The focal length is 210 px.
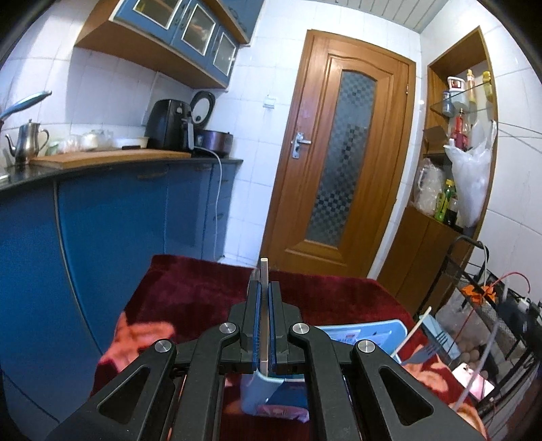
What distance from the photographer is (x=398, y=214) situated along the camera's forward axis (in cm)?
128.2

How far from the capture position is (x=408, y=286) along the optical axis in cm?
91.9

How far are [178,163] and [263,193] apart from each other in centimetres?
80.7

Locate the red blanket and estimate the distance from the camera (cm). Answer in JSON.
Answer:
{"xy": [203, 288], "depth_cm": 37.5}

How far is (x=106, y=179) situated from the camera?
0.436 metres

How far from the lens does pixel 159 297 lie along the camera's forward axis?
1.036 feet

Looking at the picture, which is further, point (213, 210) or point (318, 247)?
point (318, 247)

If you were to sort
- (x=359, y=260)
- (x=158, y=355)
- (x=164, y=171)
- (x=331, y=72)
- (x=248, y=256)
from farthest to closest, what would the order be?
(x=248, y=256), (x=359, y=260), (x=331, y=72), (x=164, y=171), (x=158, y=355)

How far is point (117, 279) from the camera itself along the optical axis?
1.861 ft

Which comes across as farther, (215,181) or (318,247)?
(318,247)

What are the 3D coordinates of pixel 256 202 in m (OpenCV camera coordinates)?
(-0.072, -0.217, 1.514)

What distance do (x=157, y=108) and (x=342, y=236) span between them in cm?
144.1

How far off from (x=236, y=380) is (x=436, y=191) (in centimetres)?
131.9

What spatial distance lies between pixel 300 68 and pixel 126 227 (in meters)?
1.425

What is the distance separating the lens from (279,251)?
1564 mm

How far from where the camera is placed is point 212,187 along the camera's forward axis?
1.155m

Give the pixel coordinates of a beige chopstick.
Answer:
(264,305)

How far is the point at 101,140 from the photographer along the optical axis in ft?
1.963

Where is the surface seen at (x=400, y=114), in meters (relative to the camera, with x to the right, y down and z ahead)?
(0.943, -0.827, 1.075)

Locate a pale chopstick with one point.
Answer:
(264,271)

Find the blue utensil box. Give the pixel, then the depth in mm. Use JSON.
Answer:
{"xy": [366, 330], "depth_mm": 210}
